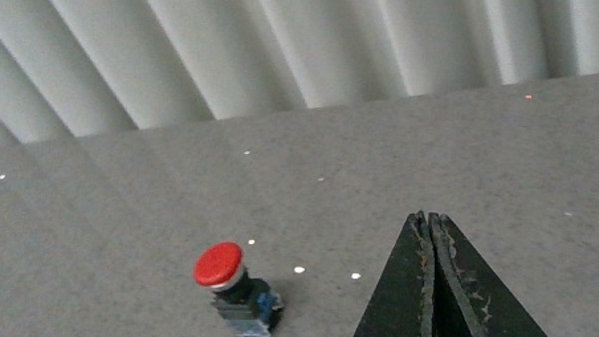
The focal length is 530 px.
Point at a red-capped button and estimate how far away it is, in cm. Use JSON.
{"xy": [220, 260], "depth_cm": 37.0}
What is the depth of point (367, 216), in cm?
47.4
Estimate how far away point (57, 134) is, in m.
0.846
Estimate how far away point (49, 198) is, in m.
0.697
